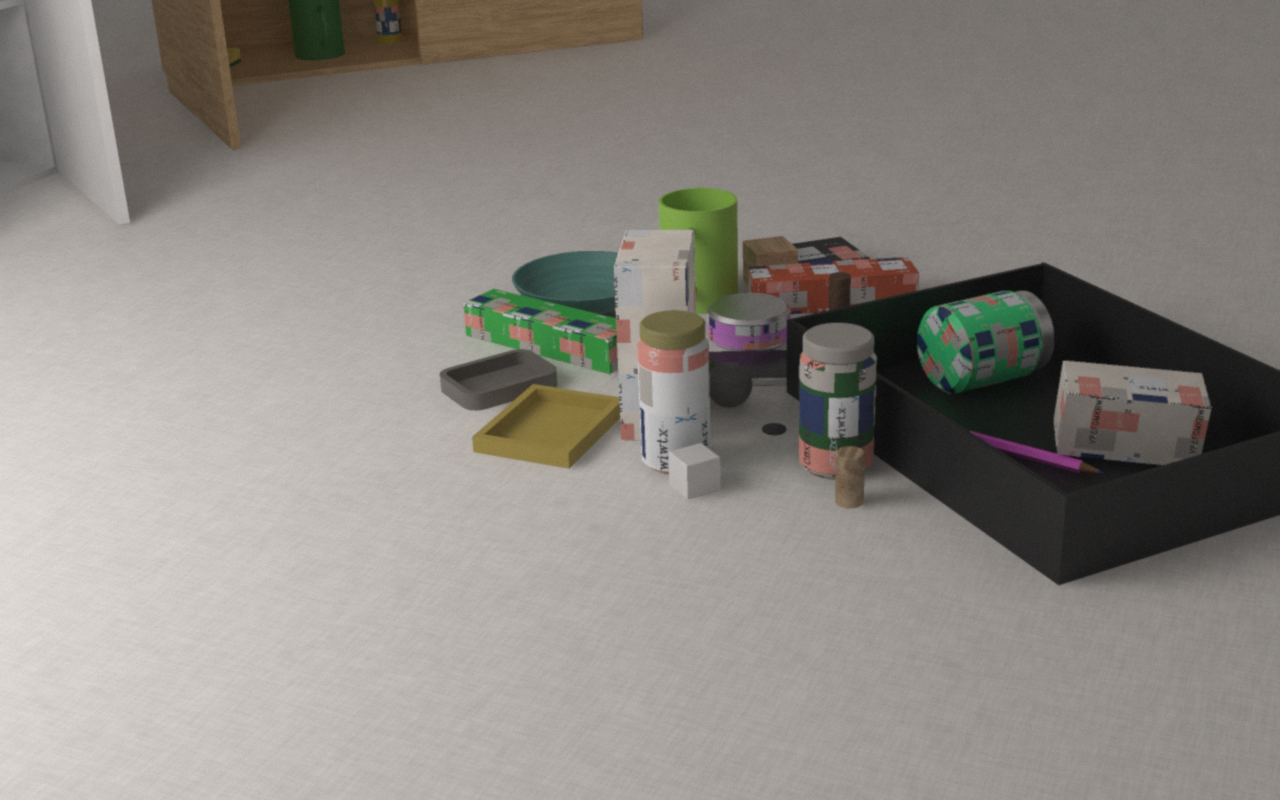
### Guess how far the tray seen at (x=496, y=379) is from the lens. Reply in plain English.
Its depth is about 1.6 meters.

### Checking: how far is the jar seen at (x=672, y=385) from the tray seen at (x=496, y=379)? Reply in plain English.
Straight line: 0.3 meters.

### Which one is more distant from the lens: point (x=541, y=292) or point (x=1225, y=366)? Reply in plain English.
That's point (x=541, y=292).

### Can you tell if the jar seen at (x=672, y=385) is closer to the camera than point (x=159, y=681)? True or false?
false

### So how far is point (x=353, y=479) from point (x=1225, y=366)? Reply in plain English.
Close to 0.8 meters.

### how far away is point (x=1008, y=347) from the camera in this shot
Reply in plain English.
Somewhere near 1.5 meters.

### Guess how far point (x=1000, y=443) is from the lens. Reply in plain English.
Maybe 1.4 meters.

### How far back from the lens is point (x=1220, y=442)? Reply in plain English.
1.4 meters or so.

